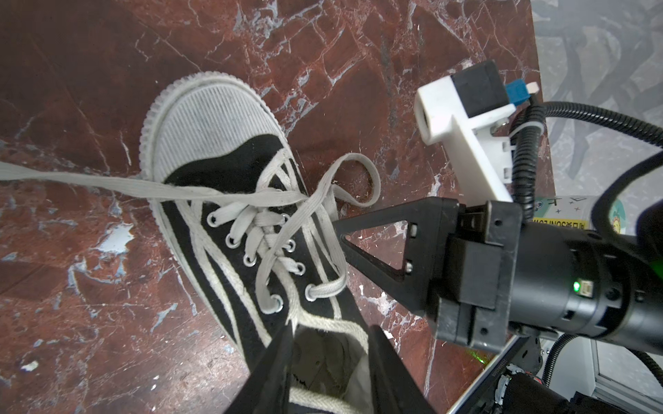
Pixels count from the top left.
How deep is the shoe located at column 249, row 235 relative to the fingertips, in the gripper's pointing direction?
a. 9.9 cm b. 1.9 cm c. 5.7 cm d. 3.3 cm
c
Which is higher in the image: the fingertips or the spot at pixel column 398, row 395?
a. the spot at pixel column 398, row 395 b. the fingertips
b
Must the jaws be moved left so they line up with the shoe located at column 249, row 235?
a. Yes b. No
a
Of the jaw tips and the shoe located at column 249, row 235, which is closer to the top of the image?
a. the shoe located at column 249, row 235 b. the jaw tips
a
